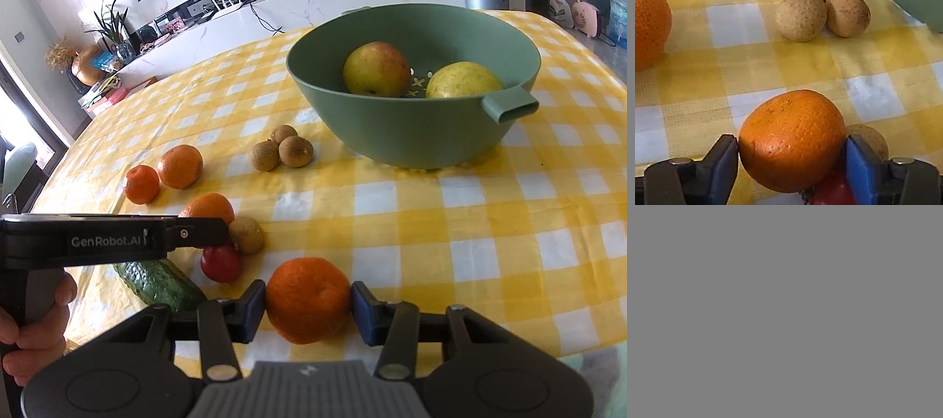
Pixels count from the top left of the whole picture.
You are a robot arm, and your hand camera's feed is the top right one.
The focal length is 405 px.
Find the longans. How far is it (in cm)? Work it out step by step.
Position in the image: (801, 18)
Edges: (774, 17), (826, 17)
Size in the image = 826 - 774 = 52 px
Actual size ~ 2.8 cm
Distance = focal length * actual size / size in the image = 405 * 2.8 / 52 = 21.8 cm
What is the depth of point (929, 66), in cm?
23.9
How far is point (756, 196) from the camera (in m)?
0.168
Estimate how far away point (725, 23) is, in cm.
21.8
